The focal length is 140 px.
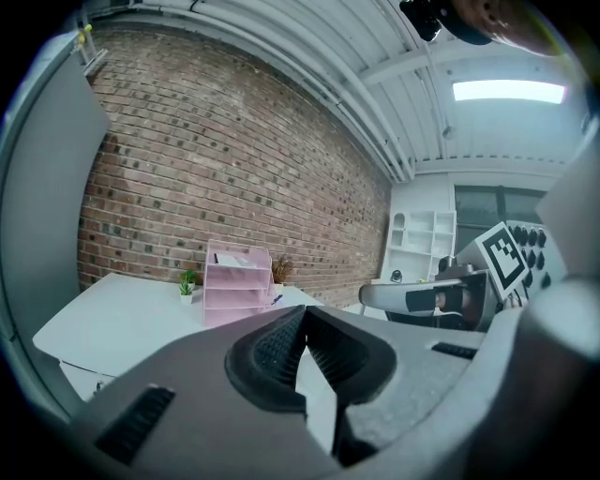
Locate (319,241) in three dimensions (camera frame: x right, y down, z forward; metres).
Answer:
(0.156, 0.030, 1.236)

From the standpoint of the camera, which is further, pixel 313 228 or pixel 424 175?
pixel 424 175

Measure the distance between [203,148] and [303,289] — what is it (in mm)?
1231

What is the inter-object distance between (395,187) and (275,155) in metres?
2.372

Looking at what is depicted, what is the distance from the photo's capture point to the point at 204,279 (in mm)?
386

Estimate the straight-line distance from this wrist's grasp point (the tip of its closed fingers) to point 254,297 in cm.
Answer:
51.0

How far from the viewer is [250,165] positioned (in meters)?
0.794

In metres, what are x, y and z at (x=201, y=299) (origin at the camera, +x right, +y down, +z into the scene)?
(-0.463, 0.284, 0.542)

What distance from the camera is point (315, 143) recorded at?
1092 mm

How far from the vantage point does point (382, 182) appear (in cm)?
201.9

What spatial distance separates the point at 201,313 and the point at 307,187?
105.7 centimetres

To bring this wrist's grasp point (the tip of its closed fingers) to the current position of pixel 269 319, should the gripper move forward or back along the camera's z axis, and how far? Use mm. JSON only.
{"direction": "back", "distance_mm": 26}

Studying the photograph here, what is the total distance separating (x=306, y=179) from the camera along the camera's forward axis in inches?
42.32

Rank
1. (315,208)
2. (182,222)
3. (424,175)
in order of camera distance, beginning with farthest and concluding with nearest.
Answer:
1. (424,175)
2. (315,208)
3. (182,222)

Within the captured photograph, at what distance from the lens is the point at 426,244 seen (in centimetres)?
167.0

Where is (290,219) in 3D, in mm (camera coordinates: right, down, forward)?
(-83, -134, 1026)

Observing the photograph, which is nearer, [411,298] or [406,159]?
[411,298]

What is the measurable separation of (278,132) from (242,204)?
597mm

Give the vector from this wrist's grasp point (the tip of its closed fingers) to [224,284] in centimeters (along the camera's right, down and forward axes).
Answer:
(-26.5, 10.2, 31.6)

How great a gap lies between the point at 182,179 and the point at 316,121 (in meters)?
1.176

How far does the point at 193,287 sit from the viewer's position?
1.963 ft

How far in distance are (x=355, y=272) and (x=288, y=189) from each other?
1.343 m

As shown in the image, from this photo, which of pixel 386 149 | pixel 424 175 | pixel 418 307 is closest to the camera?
pixel 418 307

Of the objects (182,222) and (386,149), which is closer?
(182,222)

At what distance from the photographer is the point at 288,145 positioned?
3.068 feet

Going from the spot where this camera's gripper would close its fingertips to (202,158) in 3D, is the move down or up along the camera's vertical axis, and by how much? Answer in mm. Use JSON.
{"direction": "up", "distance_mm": 486}

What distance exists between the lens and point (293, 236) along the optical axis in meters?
1.063
